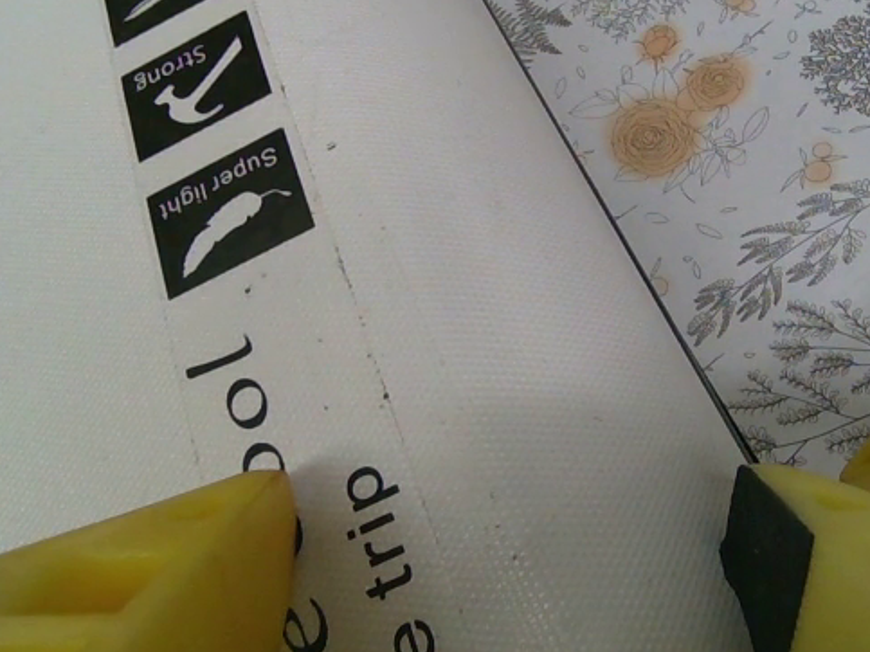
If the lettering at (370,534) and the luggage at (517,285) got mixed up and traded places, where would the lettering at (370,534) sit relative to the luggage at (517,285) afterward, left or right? Right
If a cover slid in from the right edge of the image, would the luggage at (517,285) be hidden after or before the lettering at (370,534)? Before
